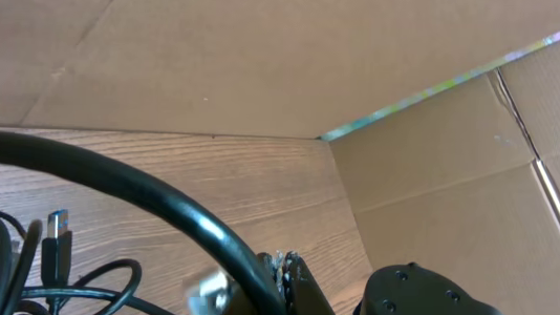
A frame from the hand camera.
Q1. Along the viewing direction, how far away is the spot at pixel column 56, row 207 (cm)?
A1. Looks like 39.7 cm.

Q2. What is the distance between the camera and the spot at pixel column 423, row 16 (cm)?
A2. 42.0 cm.

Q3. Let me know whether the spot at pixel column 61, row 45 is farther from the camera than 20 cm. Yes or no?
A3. Yes.

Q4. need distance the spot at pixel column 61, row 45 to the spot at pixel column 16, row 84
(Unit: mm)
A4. Roughly 76 mm.

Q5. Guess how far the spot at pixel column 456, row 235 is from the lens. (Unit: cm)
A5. I'd estimate 78.8 cm.

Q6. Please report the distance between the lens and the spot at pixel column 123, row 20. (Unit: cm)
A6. Its depth is about 29.3 cm.

